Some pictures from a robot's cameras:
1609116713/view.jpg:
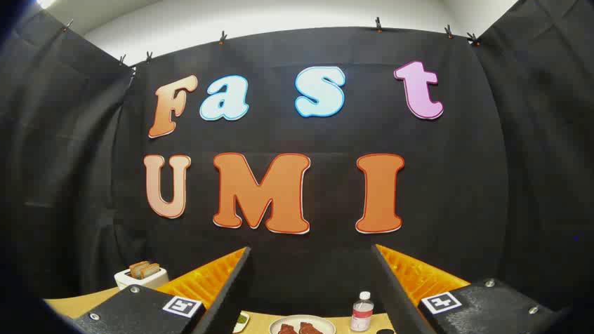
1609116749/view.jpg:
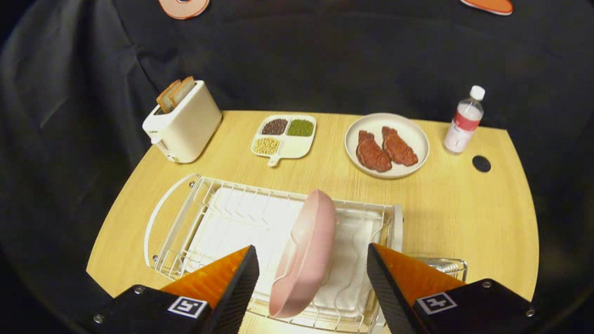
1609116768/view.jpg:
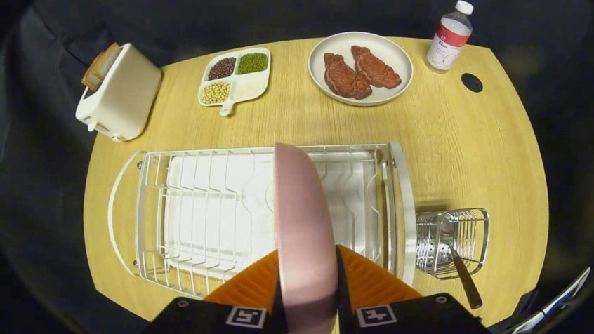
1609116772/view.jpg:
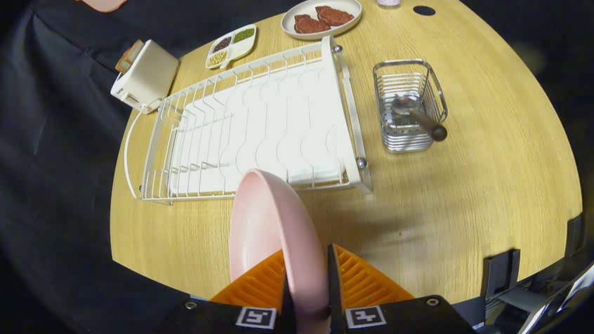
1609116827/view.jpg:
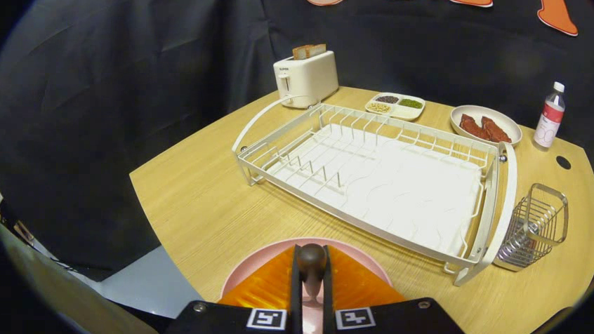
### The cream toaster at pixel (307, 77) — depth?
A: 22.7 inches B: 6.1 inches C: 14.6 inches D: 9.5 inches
A

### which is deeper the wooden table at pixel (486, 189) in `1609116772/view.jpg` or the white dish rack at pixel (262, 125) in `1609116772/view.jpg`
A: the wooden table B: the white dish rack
B

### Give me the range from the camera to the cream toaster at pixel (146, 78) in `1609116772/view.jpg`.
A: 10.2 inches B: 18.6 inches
B

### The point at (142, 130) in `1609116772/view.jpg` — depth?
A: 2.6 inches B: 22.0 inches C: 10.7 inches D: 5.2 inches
B

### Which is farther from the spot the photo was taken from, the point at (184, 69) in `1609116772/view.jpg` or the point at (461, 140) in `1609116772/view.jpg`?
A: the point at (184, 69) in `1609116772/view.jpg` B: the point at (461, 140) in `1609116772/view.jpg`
A

